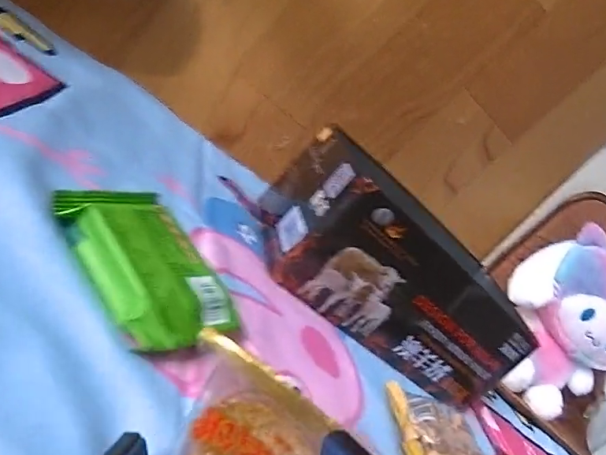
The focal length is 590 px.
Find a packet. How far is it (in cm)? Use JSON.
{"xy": [135, 255], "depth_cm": 22.6}
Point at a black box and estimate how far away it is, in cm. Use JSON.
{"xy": [350, 241], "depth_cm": 33.9}
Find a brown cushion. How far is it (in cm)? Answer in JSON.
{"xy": [582, 209], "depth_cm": 58.4}
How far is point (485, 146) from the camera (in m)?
0.555
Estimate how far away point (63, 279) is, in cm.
21.0
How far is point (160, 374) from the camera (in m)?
0.215
